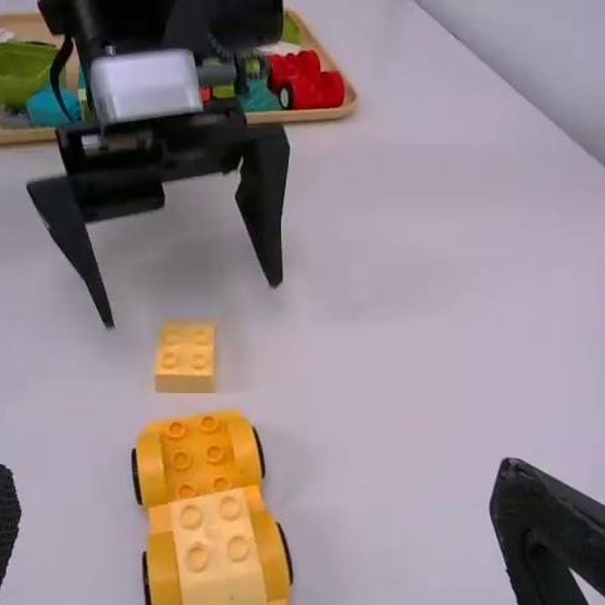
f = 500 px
Not the length, the width: how wide is the block at column 185, row 356? Tell me briefly. -> The width of the block at column 185, row 356 is 3 centimeters.
